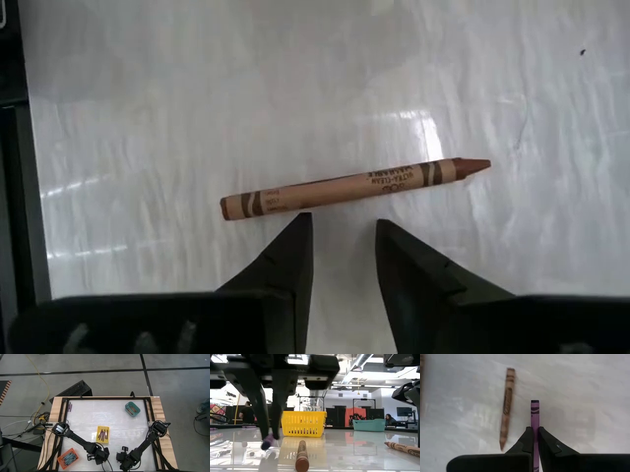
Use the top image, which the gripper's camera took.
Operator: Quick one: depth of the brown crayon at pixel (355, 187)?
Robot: Roughly 10.8 centimeters.
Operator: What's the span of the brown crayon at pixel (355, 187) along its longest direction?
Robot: Roughly 9.2 centimeters.
